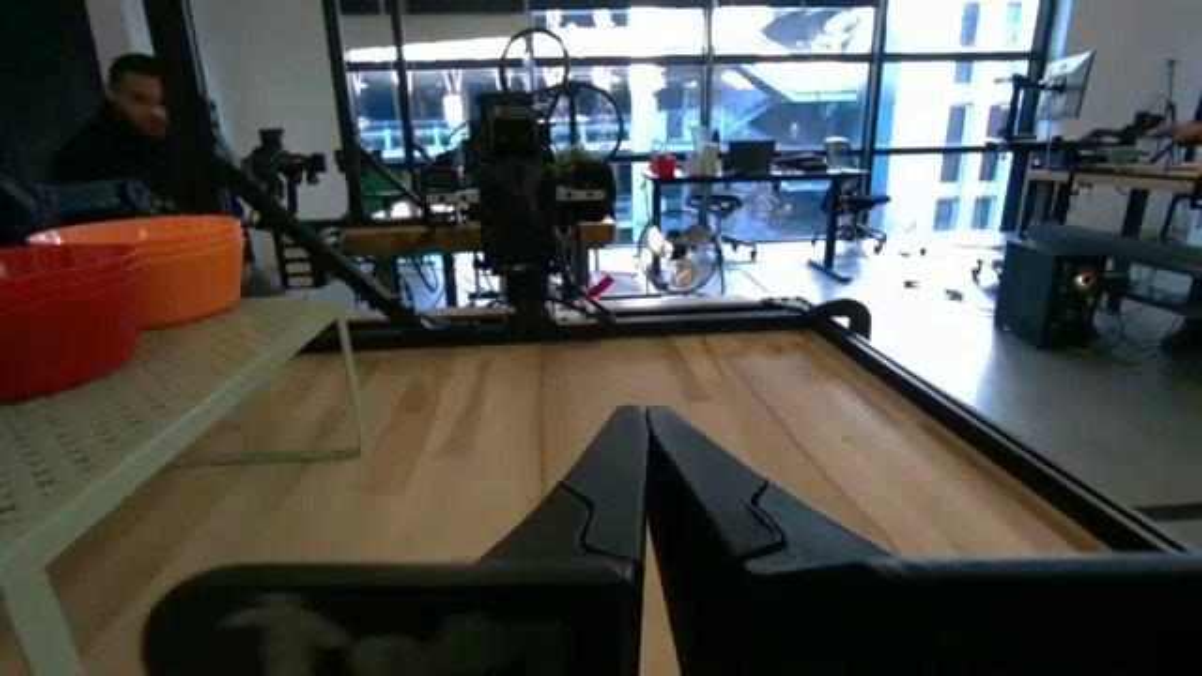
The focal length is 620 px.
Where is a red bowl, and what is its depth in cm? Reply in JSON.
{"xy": [68, 338], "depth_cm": 29.1}
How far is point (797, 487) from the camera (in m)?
0.45
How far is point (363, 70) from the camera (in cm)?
417.3
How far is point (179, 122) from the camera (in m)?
0.65
